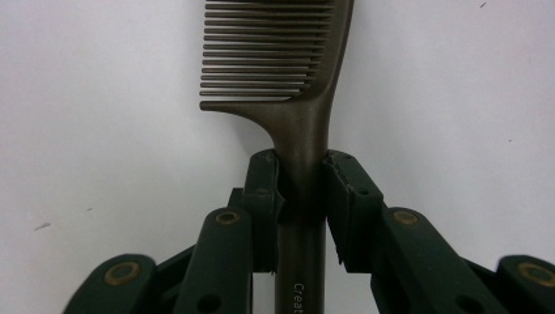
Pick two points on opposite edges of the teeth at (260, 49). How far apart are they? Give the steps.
Actual span: about 3.3 cm
Opposite edges: (206, 49), (322, 49)
Span in the image = 322 - 206 = 116 px
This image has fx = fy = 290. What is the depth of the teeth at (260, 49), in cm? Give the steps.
Depth = focal length * actual span / span in the image = 290 * 3.3 / 116 = 8.2 cm
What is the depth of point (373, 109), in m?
0.128
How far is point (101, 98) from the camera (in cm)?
11.3
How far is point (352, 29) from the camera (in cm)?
12.3
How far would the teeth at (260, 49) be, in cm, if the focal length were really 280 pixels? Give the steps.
Depth = focal length * actual span / span in the image = 280 * 3.3 / 116 = 8.0 cm
